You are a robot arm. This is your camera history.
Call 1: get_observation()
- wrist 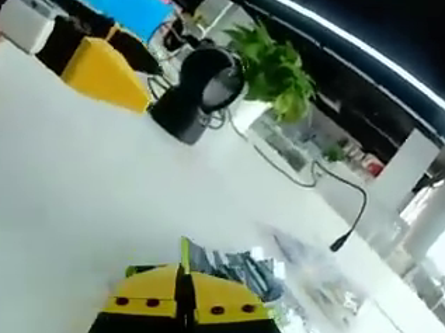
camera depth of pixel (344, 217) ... 1.078 meters
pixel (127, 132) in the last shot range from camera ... 0.294 meters
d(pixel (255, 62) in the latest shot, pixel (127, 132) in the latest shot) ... 0.589 meters
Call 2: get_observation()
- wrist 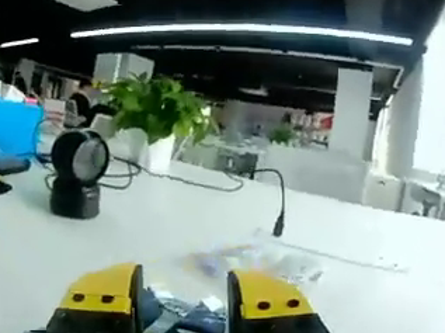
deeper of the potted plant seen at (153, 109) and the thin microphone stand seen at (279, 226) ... the potted plant
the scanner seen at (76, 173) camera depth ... 0.395 meters
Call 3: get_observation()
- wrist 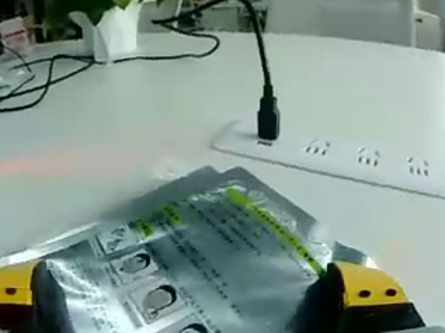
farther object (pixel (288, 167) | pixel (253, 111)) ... pixel (253, 111)
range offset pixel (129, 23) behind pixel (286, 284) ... 0.505 meters
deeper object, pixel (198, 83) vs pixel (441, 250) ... pixel (198, 83)
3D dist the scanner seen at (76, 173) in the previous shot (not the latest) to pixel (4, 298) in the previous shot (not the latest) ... 0.238 meters
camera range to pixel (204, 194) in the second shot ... 0.773 meters
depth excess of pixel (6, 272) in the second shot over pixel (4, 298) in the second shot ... 0.035 meters
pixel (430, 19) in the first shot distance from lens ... 2.163 meters
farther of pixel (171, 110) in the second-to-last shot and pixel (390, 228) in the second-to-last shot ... pixel (171, 110) in the second-to-last shot
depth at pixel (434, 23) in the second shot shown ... 2.645 meters
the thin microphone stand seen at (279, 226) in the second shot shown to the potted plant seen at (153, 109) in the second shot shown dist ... 0.534 meters
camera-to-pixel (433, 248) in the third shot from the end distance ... 3.100 meters
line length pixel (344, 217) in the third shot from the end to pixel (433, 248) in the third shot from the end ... 3.202 meters
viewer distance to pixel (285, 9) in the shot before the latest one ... 3.306 meters
